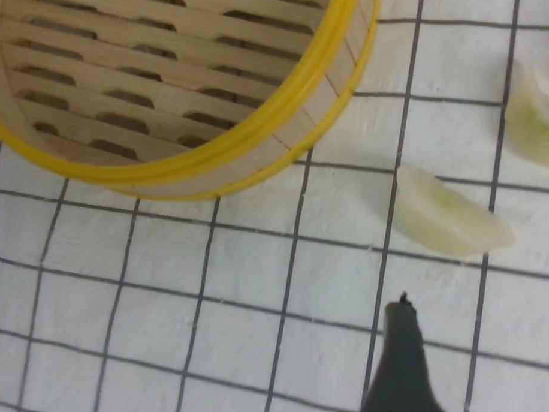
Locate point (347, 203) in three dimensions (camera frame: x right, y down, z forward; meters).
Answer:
(0.039, -0.002, 0.288)

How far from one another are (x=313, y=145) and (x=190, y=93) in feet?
0.23

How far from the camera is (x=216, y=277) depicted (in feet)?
1.00

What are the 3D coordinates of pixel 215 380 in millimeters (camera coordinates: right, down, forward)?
(-32, 94, 295)

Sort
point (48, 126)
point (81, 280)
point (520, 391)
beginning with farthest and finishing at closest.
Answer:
point (81, 280) > point (48, 126) > point (520, 391)

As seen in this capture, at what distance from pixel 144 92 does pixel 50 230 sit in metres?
0.11

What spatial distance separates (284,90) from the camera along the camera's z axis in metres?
0.24

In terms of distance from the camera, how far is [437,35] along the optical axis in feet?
0.94

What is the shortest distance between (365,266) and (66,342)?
0.18 metres

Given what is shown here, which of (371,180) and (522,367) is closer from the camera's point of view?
(522,367)

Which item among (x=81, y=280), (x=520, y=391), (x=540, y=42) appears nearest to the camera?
(x=520, y=391)

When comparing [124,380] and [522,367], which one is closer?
[522,367]

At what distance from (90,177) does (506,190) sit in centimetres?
20.1

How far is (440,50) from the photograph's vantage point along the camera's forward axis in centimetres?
28.6

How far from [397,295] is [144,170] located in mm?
138

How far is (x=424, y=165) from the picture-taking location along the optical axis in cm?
27.9

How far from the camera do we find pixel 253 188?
306mm

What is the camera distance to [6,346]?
33.6 centimetres

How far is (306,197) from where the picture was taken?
295mm

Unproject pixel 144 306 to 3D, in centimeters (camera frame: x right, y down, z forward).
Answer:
(-7.4, 5.7, 31.4)

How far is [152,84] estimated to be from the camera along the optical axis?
0.982 ft

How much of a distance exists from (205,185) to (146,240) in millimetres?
62

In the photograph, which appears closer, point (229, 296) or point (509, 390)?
point (509, 390)
